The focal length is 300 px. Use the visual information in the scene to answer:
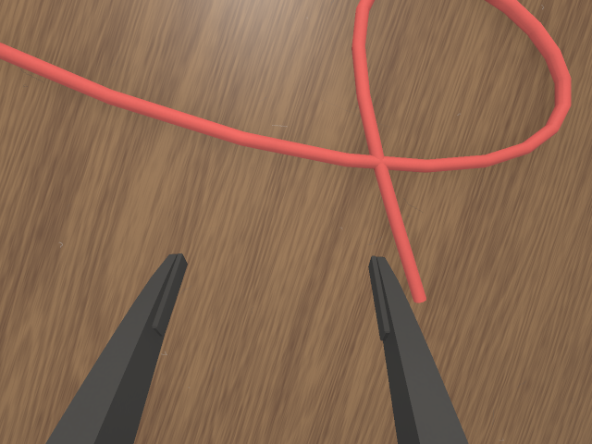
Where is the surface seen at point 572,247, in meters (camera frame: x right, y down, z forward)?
(0.158, 0.015, 0.170)

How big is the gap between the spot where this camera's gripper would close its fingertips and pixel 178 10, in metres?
0.129

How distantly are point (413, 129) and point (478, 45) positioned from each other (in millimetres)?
57

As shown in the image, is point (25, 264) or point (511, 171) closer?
point (25, 264)

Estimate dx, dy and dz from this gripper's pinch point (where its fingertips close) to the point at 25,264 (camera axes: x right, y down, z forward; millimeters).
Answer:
(-121, 6, 33)

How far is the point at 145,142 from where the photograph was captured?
0.144 metres

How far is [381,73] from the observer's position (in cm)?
15.4

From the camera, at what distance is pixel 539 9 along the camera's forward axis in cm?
16.1

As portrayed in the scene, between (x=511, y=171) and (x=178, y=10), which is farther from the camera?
(x=511, y=171)

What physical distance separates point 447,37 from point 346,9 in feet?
0.181

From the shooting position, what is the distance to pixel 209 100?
0.146 metres

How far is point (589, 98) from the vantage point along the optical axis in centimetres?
16.7

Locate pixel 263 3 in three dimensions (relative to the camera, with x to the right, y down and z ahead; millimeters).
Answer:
(-16, -107, 146)

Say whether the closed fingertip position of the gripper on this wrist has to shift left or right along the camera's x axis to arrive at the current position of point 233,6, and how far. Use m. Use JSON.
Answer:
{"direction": "left", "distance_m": 0.023}

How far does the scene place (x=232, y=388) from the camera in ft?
0.507

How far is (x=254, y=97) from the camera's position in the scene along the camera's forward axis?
0.148 meters

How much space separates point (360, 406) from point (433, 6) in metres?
0.216

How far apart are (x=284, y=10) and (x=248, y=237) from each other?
0.114 metres

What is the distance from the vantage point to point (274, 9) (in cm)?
14.7

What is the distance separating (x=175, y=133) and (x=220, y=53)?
0.148 feet

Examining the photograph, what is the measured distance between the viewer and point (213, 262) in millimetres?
150

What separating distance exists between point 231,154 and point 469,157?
12.2 centimetres

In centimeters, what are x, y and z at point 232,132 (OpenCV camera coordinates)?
(-3.0, -4.2, 14.1)
